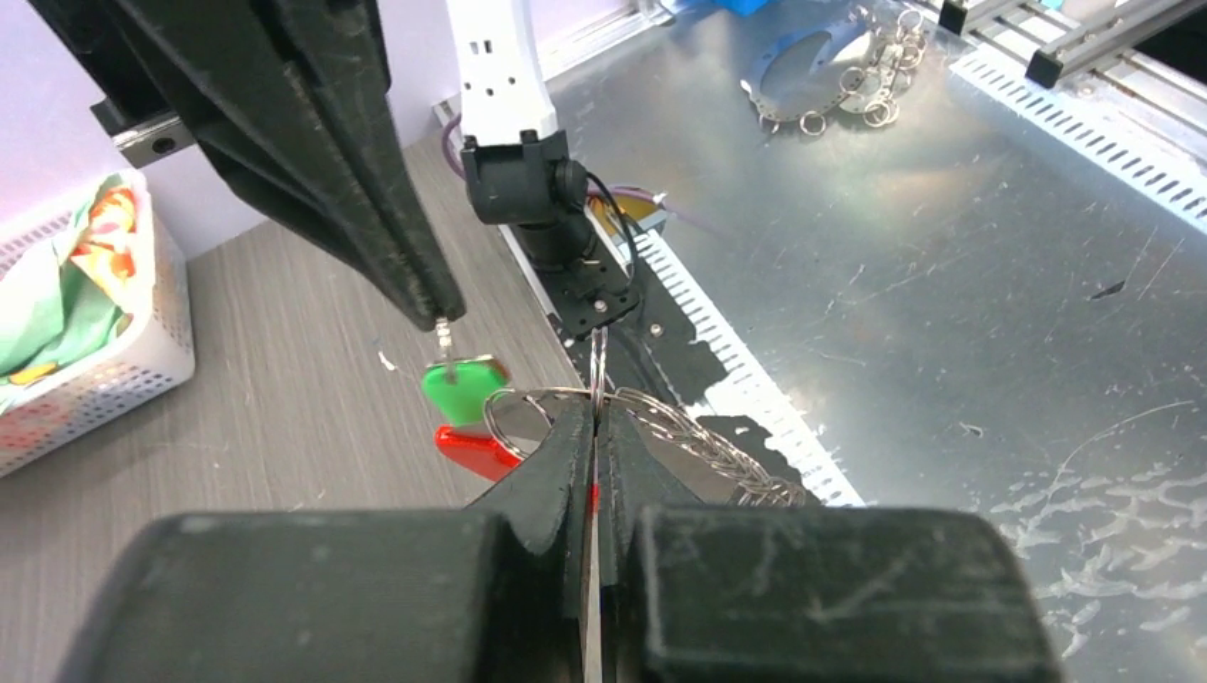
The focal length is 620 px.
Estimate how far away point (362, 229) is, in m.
0.15
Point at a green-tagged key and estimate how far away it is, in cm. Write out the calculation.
Pixel: (463, 383)
Edge pixels: (461, 360), (473, 423)
Size in the image = √((473 − 461)² + (423 − 360)²) = 64 px
True size ≈ 1.9 cm
Depth = focal length × true size ÷ size in the image = 620 × 1.9 ÷ 64 = 18.4 cm
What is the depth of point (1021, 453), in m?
0.41
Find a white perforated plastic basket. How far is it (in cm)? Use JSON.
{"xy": [140, 366], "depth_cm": 55.7}
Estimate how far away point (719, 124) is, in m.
0.63
